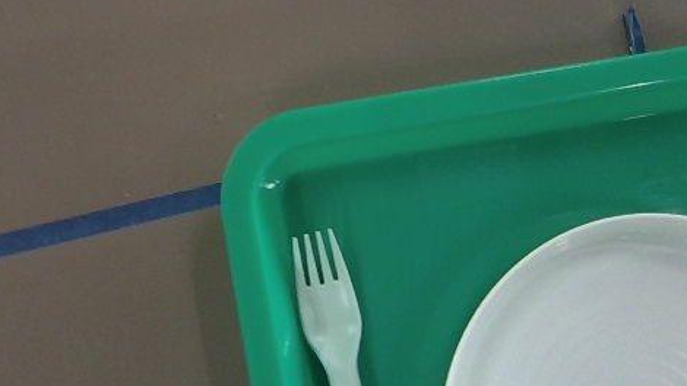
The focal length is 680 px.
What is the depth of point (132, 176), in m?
0.313
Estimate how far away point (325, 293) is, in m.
0.291
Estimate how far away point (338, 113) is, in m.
0.276
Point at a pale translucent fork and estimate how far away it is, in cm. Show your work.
Pixel: (331, 320)
Edge pixels: (311, 346), (359, 335)
Size in pixels = sqrt((359 - 311)**2 + (346 - 335)**2) = 49 px
Real size ~ 2.1 cm
Depth = focal length * real size / size in pixels = 680 * 2.1 / 49 = 29.1 cm
